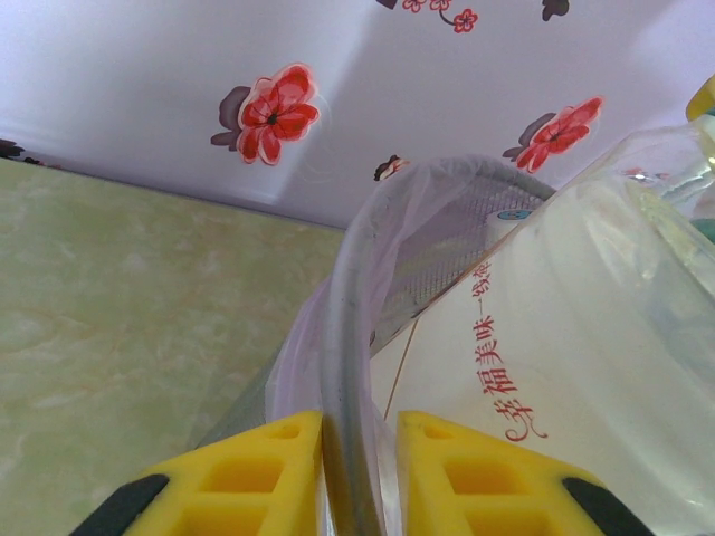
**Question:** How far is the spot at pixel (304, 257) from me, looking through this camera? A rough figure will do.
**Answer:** Approximately 497 millimeters.

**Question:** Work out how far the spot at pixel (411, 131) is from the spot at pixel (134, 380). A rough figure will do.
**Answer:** Around 351 millimeters.

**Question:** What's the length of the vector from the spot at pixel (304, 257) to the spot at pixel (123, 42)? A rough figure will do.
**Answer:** Roughly 259 millimeters in a straight line.

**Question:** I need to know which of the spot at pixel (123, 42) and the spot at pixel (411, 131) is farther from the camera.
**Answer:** The spot at pixel (411, 131) is more distant.

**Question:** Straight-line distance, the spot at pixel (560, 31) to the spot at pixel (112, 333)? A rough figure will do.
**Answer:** approx 469 millimeters

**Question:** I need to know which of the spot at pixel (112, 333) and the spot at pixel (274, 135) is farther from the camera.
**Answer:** The spot at pixel (274, 135) is further.

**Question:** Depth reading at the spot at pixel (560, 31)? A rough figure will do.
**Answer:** 401 millimeters from the camera.

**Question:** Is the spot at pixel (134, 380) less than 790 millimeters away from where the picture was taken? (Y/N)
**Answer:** Y

